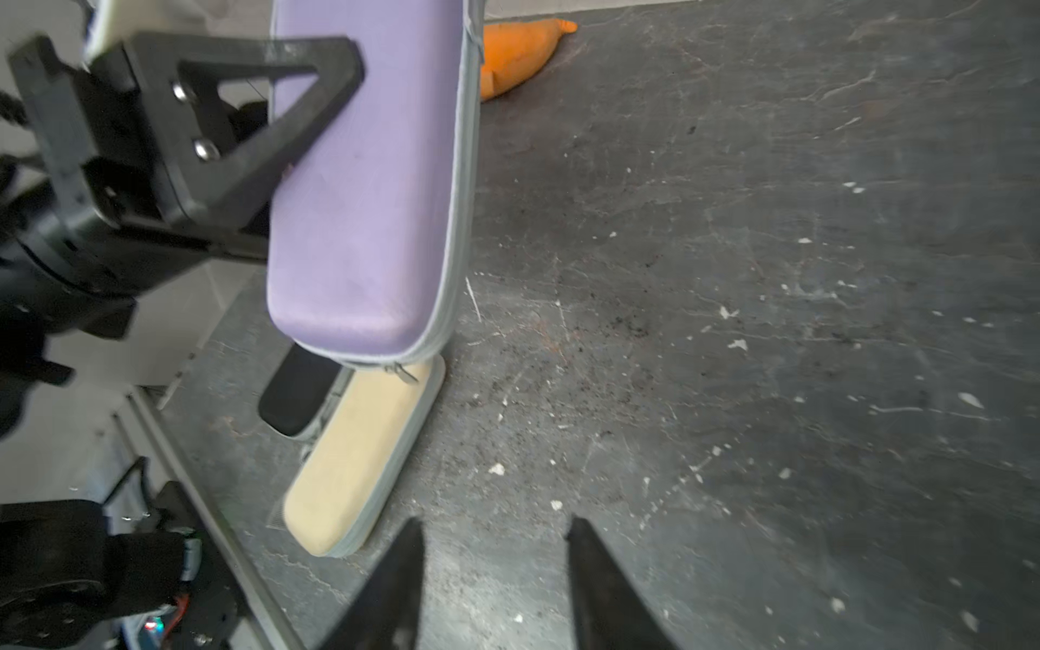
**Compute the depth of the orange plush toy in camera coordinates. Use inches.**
16.7 in.

